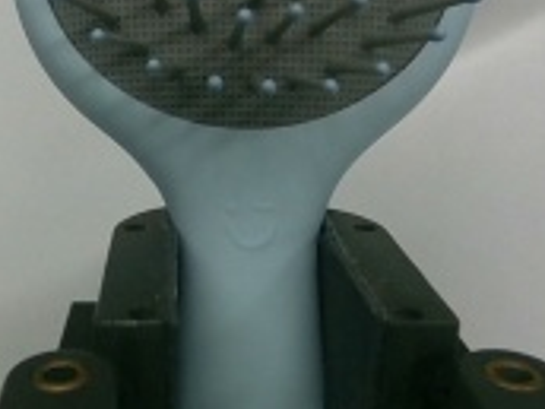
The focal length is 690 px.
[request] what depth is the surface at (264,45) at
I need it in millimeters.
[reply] 88
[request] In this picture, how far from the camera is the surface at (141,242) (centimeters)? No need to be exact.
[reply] 9
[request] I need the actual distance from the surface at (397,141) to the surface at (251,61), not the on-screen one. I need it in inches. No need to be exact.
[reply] 7
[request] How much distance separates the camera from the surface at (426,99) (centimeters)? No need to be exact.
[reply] 26
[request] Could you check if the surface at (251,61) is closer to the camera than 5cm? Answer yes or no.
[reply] no
